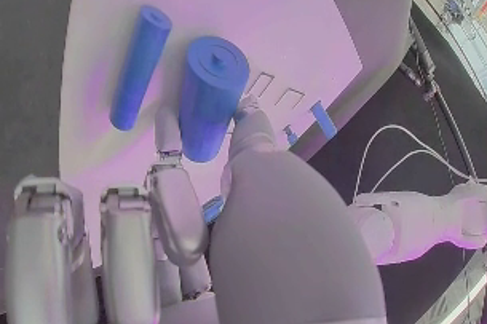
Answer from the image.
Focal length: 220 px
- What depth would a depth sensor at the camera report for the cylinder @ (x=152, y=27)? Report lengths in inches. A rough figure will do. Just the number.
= 3
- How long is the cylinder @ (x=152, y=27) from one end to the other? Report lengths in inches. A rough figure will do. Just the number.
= 2
